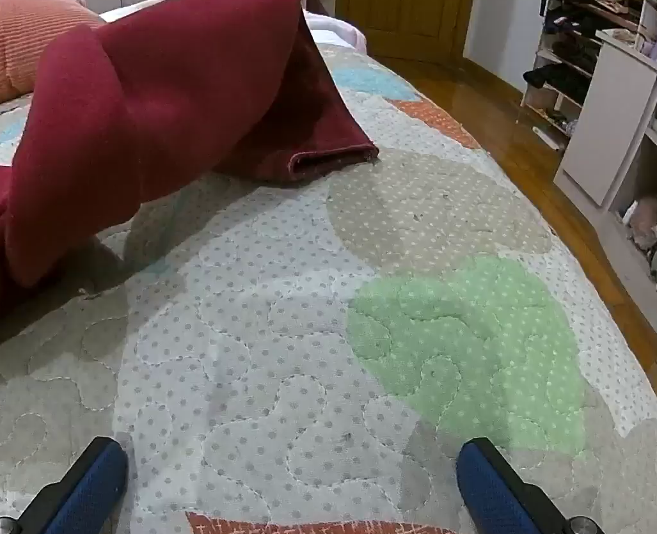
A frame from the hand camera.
Please report the distance between the lens and pixel (539,446).
10.5 cm

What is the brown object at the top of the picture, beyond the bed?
It is a wooden door.

When you look at this picture and think about how far things are from the camera, which would you say is nearer, pixel (52,110) or the dark red fleece garment seen at (155,96)?
Pixel (52,110)

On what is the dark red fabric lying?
On the bed's quilt.

So how far away from us is pixel (249,73) in this picture?
13.7 cm

Distance from the patchwork quilt seen at (283,326) to the dark red fleece garment seen at (155,96)?
8.8 cm

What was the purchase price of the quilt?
The photo cannot show that.

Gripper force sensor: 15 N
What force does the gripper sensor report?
The gripper force sensor reports 15 N.

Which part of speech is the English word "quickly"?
An adverb.

